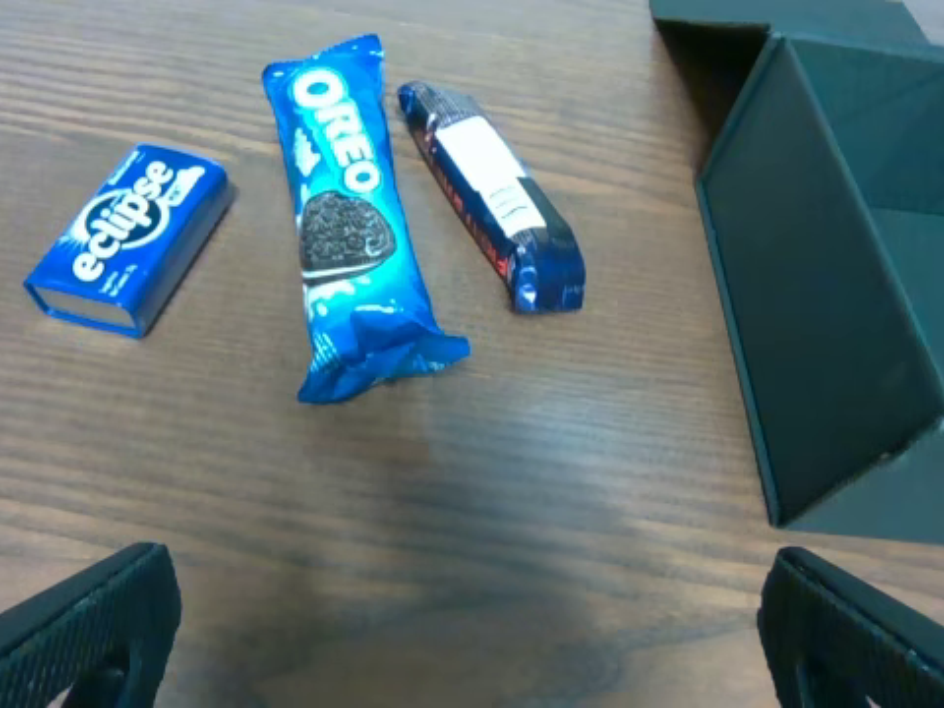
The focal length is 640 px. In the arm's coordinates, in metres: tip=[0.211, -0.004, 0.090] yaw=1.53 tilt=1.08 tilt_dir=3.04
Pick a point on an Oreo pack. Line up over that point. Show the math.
Oreo pack: pixel (378, 341)
Going straight down, the gripper lands at: (415, 688)
Error right in the image ≈ -0.020 m
Error up in the image ≈ 0.094 m
Image right, in the arm's axes = (cos(yaw), sin(yaw)) = (cos(1.53), sin(1.53)) = (0.041, 0.999)
Image up, in the arm's axes = (-sin(yaw), cos(yaw)) = (-0.999, 0.041)
Move = error right × image right + error up × image up = -0.020 × (0.041, 0.999) + 0.094 × (-0.999, 0.041) = (-0.095, -0.016) m
New position = tip + move = (0.211, -0.004) + (-0.095, -0.016) = (0.116, -0.020) m
Distance to move = √((-0.095)² + (-0.016)²) = 0.096 m
Lined up before the move (within 0.02 m)? 0.096 ≥ 0.02, so no
